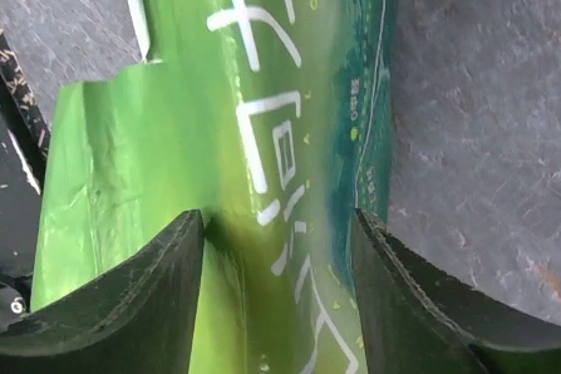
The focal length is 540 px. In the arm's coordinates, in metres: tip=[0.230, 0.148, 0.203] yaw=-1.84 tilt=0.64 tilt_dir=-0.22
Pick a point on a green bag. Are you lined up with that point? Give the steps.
Green bag: pixel (236, 129)
Going straight down, the gripper lands at: (276, 223)
Gap right in the picture: about -0.009 m
Gap up in the picture: about 0.029 m
Picture right, in the arm's axes = (cos(yaw), sin(yaw)) = (cos(-1.84), sin(-1.84)) = (-0.266, -0.964)
Picture up, in the arm's axes = (-sin(yaw), cos(yaw)) = (0.964, -0.266)
Move = gap right * picture right + gap up * picture up = -0.009 * (-0.266, -0.964) + 0.029 * (0.964, -0.266) = (0.030, 0.001) m
New position = tip + move = (0.230, 0.148) + (0.030, 0.001) = (0.260, 0.149) m
Length of the move = sqrt(0.030^2 + 0.001^2) = 0.030 m
Lined up (within 0.02 m)? 0.030 >= 0.02, so no
